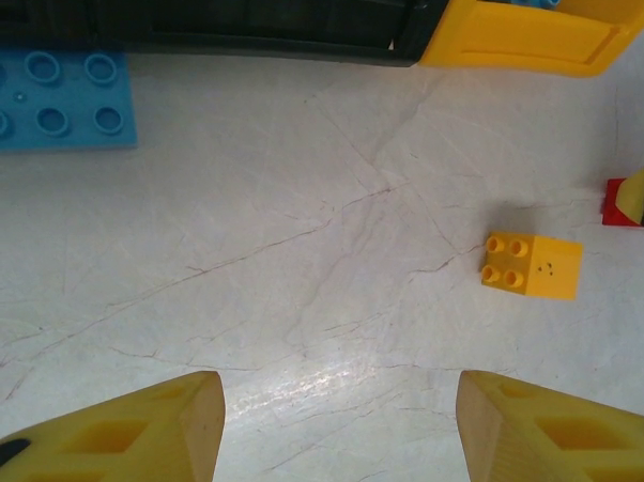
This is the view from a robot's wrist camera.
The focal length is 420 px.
**Question:** If you edit the photo so the yellow lego located at column 529, row 265 and the blue lego located at column 62, row 99 trade places, would the yellow lego located at column 529, row 265 then be on the left or right of the blue lego located at column 62, row 99?
A) left B) right
**Answer:** A

**Question:** Subtracting the camera distance of the yellow lego located at column 529, row 265 from that of the blue lego located at column 62, row 99, is the result positive or negative?
A) positive B) negative
**Answer:** B

**Question:** Which edge should a side-to-side scan start from, right or left, if the blue lego located at column 62, row 99 is meant to come after the yellow lego located at column 529, row 265?
A) left B) right
**Answer:** B

**Question:** In the OpenGL convention, where the camera looks down the negative z axis, which object has a z value nearer to zero, the yellow lego located at column 529, row 265 or the blue lego located at column 62, row 99?
A) the blue lego B) the yellow lego
**Answer:** A

